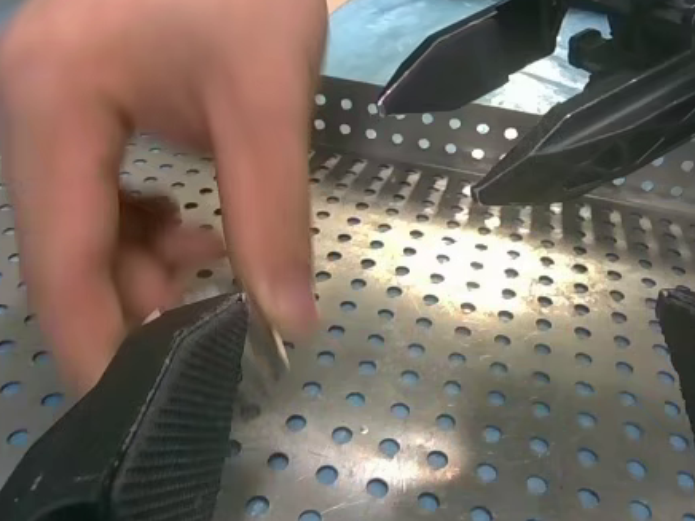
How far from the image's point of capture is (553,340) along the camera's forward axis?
0.227 meters

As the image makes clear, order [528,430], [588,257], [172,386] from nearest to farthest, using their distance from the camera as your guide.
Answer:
[172,386] → [528,430] → [588,257]

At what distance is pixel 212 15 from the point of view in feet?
0.443

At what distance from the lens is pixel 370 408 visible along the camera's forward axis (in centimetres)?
19.9

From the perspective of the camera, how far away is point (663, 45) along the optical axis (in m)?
0.179

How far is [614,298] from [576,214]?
0.063 meters

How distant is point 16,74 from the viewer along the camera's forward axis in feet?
0.437

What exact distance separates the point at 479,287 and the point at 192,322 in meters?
0.180

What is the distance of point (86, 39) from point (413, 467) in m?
0.139

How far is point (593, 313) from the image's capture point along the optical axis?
0.240 m

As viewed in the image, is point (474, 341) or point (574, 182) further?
point (474, 341)

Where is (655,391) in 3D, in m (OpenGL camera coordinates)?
(0.106, -0.045, -0.208)

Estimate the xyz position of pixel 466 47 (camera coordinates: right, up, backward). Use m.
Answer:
(0.042, 0.075, -0.216)

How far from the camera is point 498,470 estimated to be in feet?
0.597

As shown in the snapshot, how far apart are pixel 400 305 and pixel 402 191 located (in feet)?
0.282

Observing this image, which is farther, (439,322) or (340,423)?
(439,322)

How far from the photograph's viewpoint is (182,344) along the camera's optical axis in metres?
0.080

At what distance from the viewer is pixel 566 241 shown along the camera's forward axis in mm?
279

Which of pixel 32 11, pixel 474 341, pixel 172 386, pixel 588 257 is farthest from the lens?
pixel 588 257

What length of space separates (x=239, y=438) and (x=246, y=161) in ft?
0.294

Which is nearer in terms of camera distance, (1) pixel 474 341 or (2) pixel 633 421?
(2) pixel 633 421

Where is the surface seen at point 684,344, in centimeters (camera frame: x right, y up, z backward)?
(5.2, -1.3, -9.3)

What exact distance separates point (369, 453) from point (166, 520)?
0.395ft
